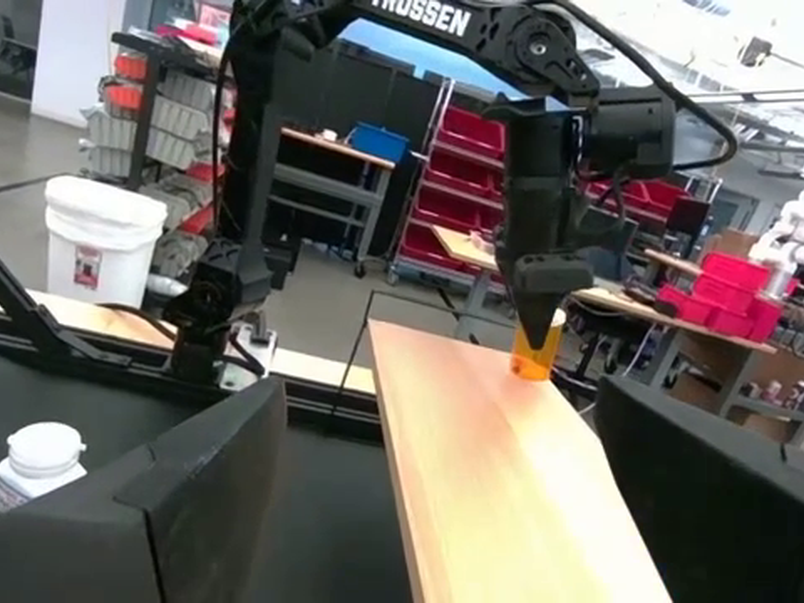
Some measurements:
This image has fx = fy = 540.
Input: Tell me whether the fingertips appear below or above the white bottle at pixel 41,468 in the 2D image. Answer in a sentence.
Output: The fingertips appear above the white bottle at pixel 41,468 in the 2D image.
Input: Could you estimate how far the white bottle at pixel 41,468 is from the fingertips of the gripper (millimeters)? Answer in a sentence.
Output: The straight-line distance between the gripper tips and the white bottle at pixel 41,468 is 338 millimetres.
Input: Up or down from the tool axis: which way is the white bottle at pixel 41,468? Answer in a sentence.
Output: To aim directly at the white bottle at pixel 41,468, the end effector must shift, in its own frame, down.
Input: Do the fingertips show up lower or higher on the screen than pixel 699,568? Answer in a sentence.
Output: The fingertips are higher in the 2D image.
